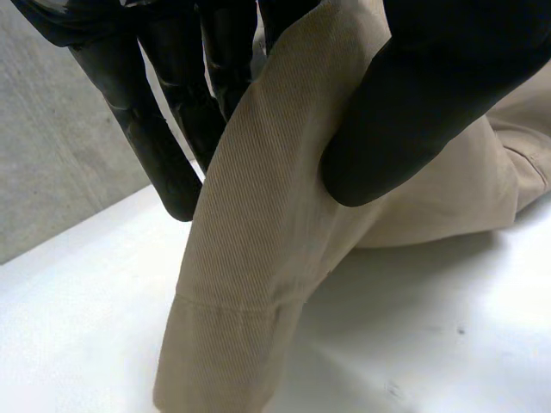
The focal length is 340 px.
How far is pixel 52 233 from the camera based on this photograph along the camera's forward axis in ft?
2.077

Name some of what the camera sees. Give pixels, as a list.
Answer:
- hem [229,335]

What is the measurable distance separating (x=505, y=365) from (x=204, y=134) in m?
0.205

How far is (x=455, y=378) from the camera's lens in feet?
0.622

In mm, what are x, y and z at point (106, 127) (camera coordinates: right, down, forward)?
(-340, -164, 672)

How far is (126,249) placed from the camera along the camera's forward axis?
437mm

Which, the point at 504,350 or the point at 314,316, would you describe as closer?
the point at 504,350

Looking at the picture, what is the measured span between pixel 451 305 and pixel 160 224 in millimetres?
380

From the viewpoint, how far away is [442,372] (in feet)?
0.638

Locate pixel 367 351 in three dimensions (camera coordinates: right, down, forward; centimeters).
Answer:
(6.0, 9.4, 22.1)

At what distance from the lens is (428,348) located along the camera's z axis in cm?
21.0

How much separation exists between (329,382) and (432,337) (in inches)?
2.85

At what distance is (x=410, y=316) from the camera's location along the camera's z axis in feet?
0.776

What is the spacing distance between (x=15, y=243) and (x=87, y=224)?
121 millimetres

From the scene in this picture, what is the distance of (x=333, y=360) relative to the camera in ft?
0.717

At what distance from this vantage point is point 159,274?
0.352 m

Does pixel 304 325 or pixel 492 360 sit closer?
pixel 492 360

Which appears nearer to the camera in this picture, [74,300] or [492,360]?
[492,360]
